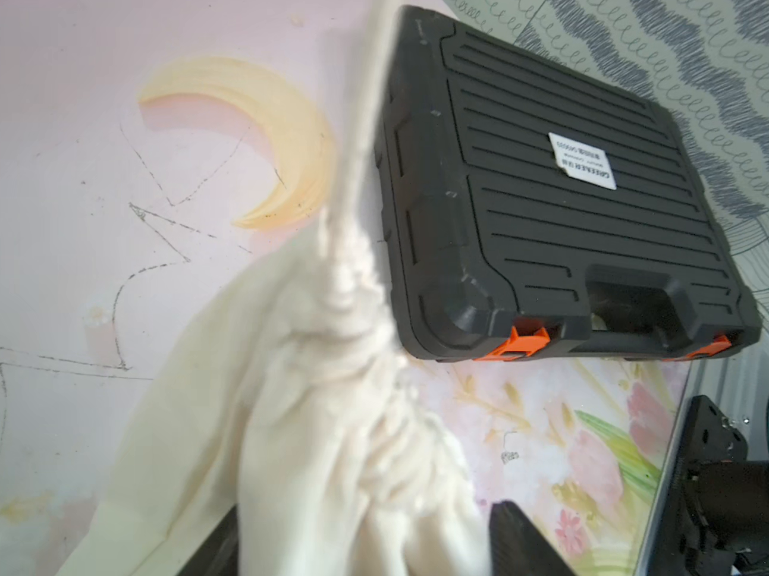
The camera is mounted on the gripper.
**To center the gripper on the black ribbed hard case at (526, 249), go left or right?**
right

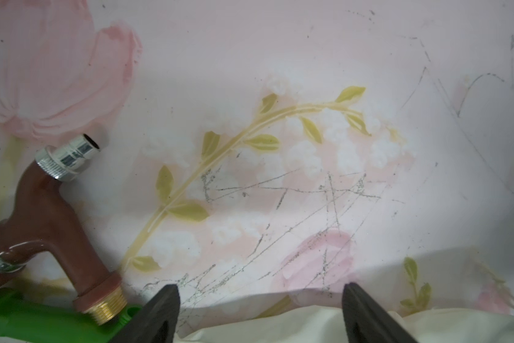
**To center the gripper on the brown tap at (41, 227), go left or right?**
left

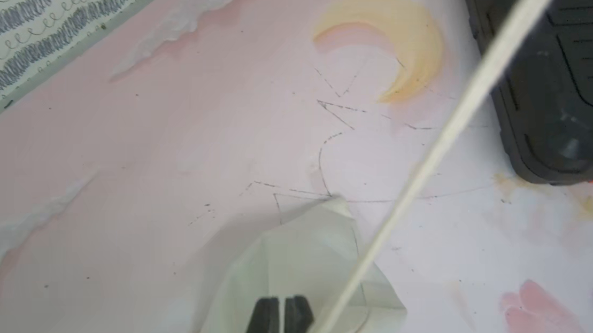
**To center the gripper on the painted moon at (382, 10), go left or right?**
right

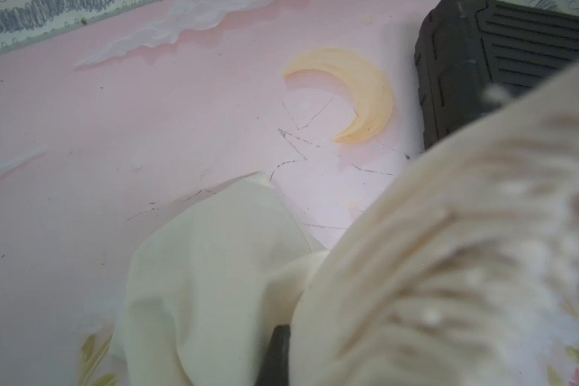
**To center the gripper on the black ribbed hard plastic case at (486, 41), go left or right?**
right

